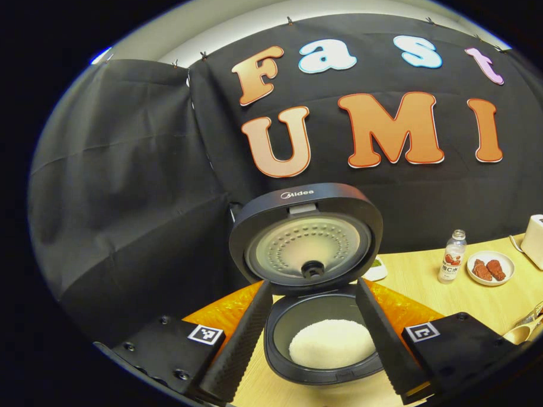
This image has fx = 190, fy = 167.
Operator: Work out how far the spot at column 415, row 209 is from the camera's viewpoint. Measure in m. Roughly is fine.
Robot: 0.52 m from the camera.
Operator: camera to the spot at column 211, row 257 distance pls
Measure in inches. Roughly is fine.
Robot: 34 in from the camera.
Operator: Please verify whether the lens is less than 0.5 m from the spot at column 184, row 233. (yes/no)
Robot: no
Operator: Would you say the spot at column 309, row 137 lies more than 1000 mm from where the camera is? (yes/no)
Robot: no
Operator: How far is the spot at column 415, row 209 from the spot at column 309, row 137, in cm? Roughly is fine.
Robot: It's about 50 cm.
